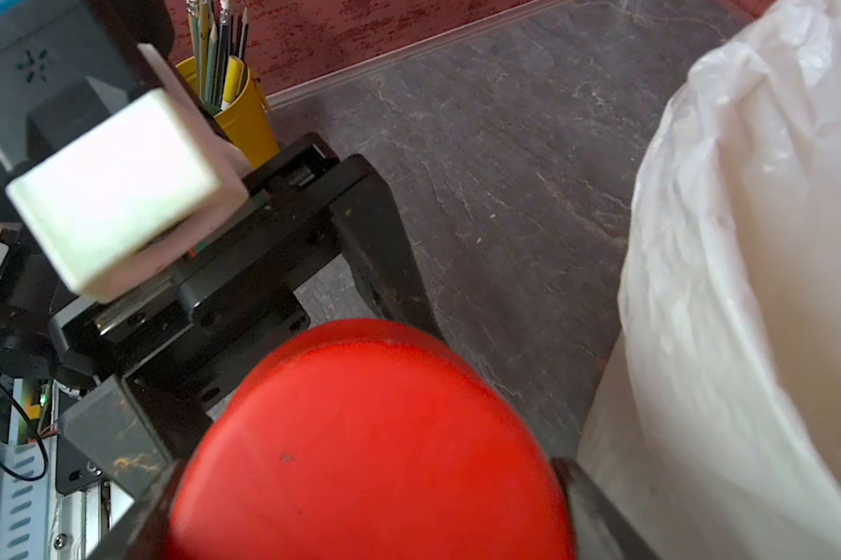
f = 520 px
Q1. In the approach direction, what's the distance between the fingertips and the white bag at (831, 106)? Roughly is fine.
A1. 0.09 metres

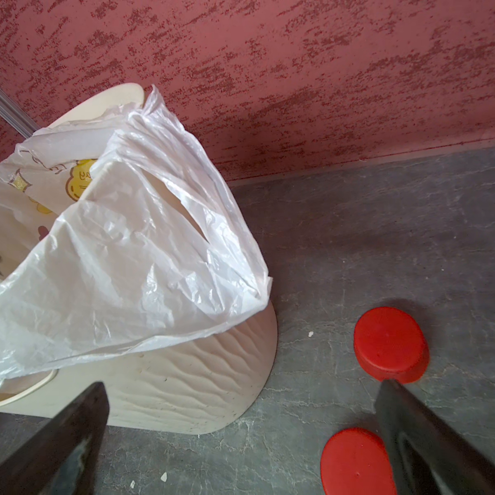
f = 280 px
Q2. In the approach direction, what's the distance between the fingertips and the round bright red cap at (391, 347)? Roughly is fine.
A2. 0.14 metres

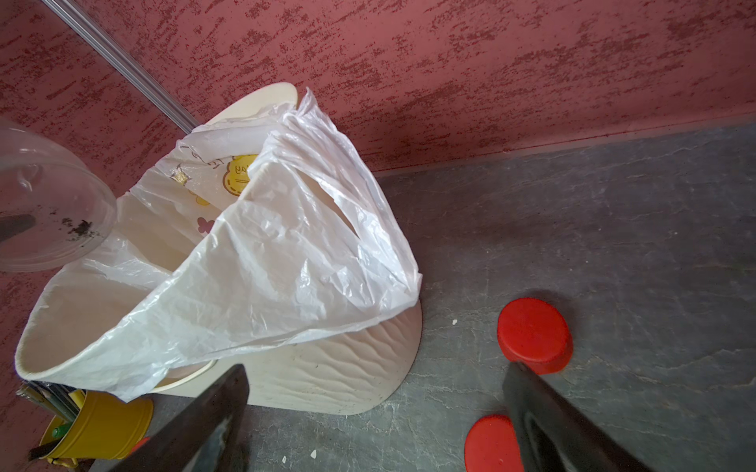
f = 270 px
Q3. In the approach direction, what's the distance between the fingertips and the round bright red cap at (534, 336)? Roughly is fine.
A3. 0.14 metres

